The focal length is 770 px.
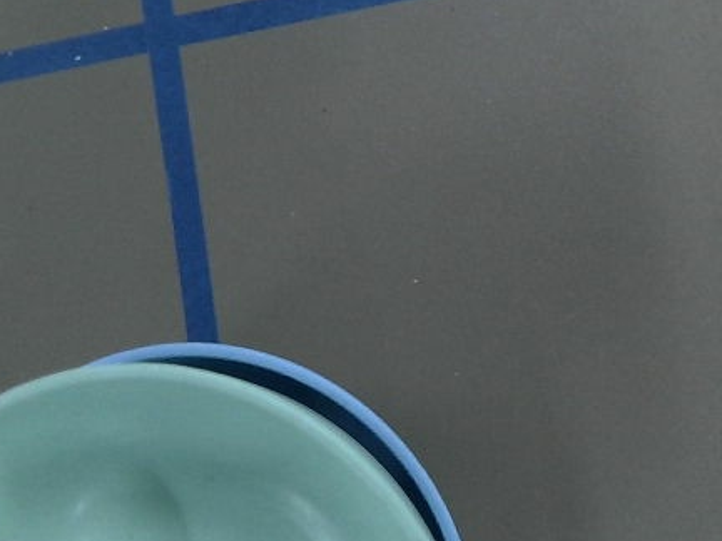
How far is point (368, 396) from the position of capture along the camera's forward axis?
233mm

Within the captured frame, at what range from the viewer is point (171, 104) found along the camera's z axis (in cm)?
24.8

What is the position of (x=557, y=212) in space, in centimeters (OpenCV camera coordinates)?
(5.8, -1.7, 22.7)

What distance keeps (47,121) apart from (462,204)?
0.136 m

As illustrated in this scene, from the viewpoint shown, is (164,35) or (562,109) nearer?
(562,109)

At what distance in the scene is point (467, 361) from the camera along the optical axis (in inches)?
9.02

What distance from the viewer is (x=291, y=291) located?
0.784 feet

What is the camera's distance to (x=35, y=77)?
257 millimetres

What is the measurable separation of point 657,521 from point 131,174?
0.192 meters

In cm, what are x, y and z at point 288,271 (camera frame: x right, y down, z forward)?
(-2.2, 0.0, 24.0)

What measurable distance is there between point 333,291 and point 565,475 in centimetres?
8.8

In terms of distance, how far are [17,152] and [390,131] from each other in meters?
0.122

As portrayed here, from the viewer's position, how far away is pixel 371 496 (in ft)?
0.594

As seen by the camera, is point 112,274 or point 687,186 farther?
point 112,274

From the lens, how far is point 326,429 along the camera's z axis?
0.181 meters

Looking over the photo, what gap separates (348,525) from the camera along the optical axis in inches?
7.48

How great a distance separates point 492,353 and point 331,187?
0.070 meters

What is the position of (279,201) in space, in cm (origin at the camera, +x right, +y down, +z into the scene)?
(-2.5, -2.1, 24.1)

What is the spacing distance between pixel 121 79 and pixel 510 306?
14.3cm

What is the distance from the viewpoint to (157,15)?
9.87 inches
